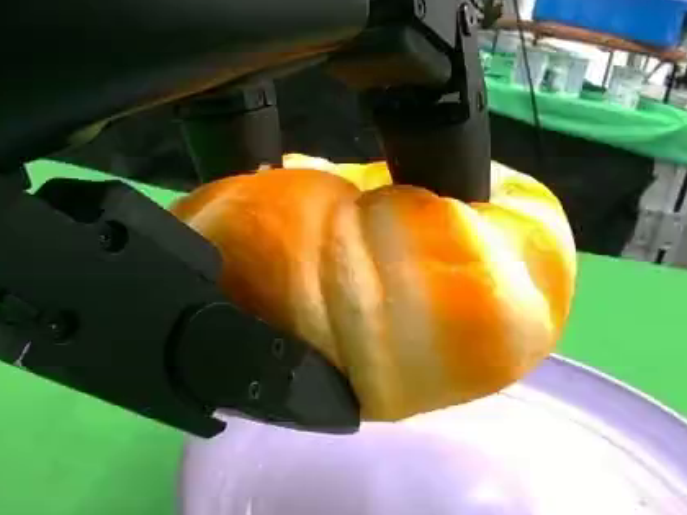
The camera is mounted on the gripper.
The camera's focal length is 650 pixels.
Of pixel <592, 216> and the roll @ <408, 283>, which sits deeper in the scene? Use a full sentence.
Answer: Seen from the camera, of pixel <592, 216> and the roll @ <408, 283> the further one is pixel <592, 216>.
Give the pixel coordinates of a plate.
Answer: <553, 502>
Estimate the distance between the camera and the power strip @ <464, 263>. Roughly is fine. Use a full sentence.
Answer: I can't tell, because I don't see any power strip.
